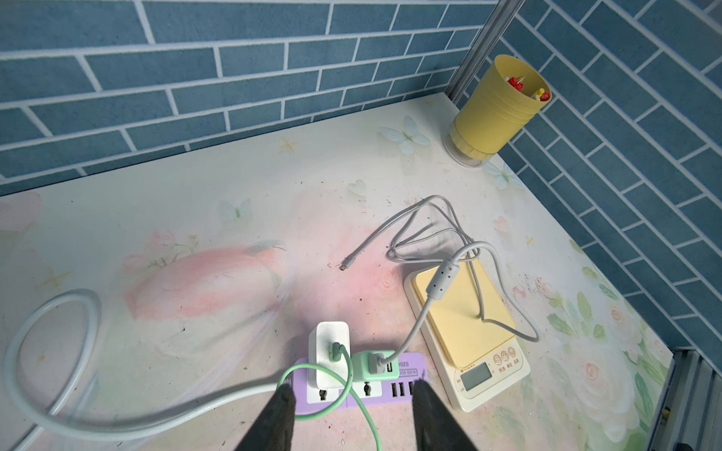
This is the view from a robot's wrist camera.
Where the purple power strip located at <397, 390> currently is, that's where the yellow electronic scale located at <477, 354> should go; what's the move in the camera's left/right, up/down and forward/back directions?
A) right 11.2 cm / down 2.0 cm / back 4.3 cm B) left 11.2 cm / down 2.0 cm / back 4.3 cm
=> B
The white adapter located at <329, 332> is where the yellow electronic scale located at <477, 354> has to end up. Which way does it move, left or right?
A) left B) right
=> A
